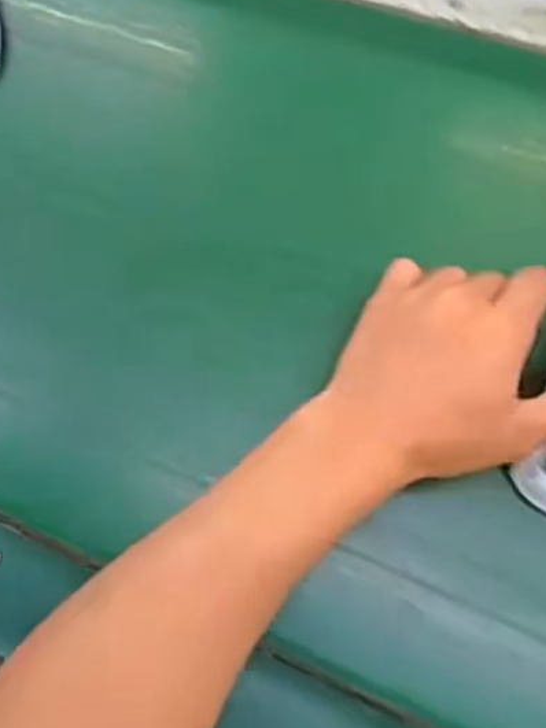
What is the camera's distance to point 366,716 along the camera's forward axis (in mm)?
387

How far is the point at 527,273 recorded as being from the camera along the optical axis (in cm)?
40.5

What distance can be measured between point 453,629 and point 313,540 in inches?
3.60

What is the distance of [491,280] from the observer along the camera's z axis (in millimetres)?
403

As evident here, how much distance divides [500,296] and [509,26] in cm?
24.9

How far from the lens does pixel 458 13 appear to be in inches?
20.45

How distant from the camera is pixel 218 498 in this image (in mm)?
355

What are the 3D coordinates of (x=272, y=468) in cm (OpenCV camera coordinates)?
(-0.3, 4.1, 35.7)

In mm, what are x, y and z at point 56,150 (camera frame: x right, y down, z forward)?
(-142, -141, 474)

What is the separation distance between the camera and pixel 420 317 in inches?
14.70

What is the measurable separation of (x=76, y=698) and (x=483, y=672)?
182 mm

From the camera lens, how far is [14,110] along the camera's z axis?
1.550 feet

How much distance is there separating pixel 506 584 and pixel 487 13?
365 millimetres

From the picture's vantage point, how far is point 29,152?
0.47 meters

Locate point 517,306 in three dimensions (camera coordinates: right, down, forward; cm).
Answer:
(11.1, -3.1, 37.8)

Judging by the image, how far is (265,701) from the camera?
383 mm
